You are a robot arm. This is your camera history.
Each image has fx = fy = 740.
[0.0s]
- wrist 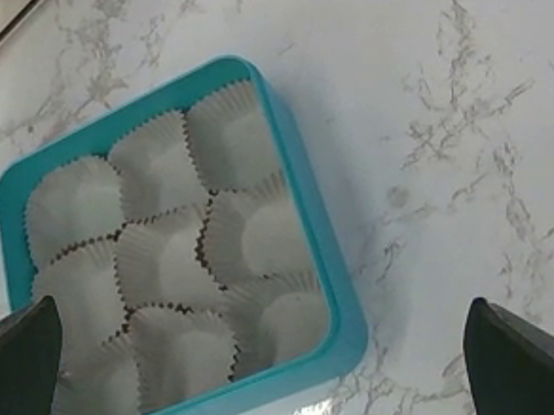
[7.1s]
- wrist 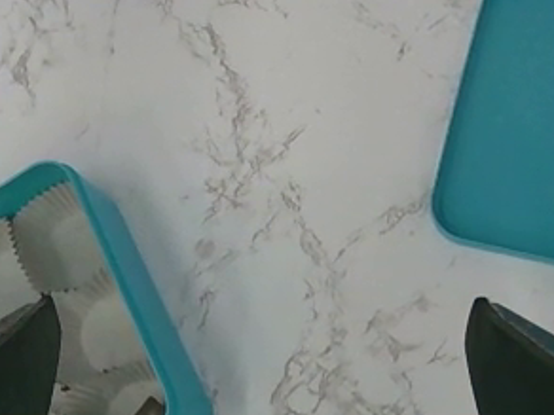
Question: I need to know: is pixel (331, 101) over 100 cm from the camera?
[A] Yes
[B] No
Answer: [B]

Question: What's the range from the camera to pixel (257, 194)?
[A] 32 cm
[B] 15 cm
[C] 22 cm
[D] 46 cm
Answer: [D]

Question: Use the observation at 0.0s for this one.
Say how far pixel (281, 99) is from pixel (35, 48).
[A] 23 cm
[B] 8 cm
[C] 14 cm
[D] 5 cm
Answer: [A]

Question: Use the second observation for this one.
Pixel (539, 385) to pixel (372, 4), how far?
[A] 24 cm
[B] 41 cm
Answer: [B]

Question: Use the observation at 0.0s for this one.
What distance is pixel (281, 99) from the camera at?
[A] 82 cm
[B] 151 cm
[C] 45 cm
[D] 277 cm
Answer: [C]

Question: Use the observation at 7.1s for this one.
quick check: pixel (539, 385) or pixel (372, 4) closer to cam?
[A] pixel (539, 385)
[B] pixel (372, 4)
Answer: [A]

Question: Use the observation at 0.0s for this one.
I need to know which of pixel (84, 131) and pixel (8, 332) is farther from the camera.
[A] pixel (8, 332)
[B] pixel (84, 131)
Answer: [B]

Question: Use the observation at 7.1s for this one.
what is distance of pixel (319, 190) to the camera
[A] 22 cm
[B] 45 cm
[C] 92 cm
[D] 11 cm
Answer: [B]

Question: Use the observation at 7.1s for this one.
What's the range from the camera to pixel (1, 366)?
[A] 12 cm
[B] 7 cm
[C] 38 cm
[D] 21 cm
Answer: [A]

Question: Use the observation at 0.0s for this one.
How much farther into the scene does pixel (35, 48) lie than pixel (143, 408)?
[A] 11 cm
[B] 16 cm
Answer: [B]

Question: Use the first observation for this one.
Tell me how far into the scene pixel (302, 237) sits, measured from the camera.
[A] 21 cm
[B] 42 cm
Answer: [B]

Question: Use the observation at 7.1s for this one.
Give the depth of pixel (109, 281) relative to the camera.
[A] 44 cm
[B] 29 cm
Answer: [A]

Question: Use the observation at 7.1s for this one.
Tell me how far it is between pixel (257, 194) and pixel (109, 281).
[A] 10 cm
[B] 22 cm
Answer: [A]

